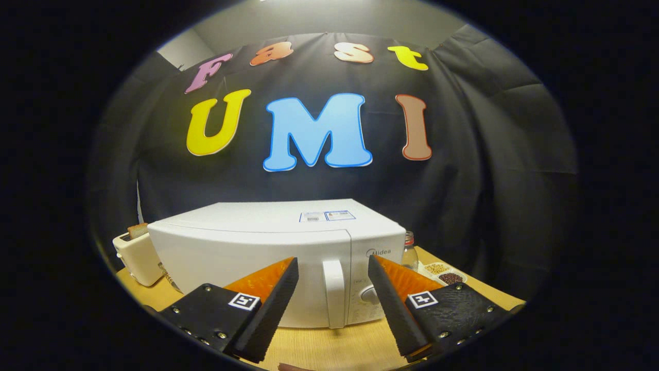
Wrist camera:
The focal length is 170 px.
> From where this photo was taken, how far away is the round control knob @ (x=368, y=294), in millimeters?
182 millimeters
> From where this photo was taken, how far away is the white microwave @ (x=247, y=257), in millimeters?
163 millimeters
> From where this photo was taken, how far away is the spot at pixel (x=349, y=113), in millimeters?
506 millimeters
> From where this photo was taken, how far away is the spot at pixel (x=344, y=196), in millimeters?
524 millimeters
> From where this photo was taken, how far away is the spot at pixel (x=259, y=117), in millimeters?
490 millimeters
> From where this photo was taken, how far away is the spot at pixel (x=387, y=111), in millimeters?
517 millimeters
